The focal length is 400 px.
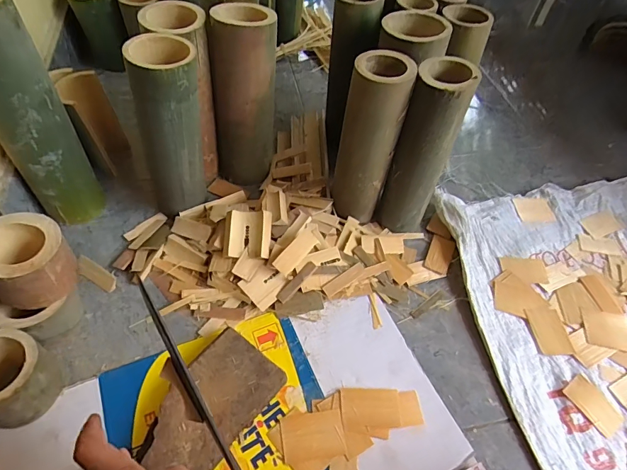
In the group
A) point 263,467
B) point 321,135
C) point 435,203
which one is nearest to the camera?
point 263,467

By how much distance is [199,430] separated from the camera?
0.461 meters

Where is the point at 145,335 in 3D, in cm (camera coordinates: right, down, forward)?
(-23.3, 14.0, 55.7)

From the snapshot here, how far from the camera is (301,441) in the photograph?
0.484m

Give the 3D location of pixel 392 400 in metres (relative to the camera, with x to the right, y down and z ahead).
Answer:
(0.102, 0.213, 0.515)

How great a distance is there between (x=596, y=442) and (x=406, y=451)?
0.250 metres

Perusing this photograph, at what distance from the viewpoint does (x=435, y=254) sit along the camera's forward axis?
672 mm

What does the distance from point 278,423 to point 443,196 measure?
45.6 cm

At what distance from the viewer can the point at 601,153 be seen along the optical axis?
893 millimetres

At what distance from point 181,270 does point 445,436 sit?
0.431 meters

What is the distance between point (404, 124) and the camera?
560mm

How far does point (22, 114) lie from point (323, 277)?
1.475 ft

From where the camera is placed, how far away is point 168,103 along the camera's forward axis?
20.03 inches

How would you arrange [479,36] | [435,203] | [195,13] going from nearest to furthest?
[195,13] < [479,36] < [435,203]

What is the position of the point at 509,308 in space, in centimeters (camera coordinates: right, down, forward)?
(30.4, 11.5, 62.5)

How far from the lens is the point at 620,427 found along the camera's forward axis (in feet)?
1.727

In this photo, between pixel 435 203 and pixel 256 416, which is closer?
pixel 256 416

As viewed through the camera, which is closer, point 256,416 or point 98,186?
point 256,416

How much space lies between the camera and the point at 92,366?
0.528m

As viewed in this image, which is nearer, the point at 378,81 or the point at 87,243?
the point at 378,81

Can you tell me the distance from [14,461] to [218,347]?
0.812 feet

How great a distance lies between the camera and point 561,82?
103.6 centimetres

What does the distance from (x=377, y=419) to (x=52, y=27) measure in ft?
3.087
